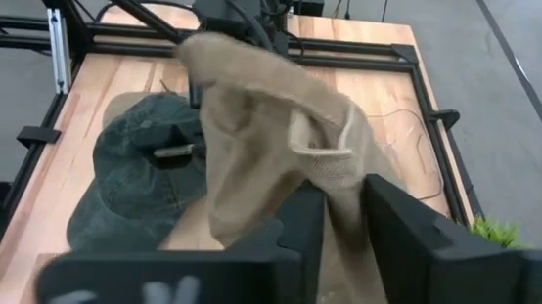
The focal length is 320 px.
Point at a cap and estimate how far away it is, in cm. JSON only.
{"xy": [135, 200], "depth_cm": 43.3}
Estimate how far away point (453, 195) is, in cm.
60.1
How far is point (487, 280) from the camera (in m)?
0.043
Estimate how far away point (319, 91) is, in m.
0.101
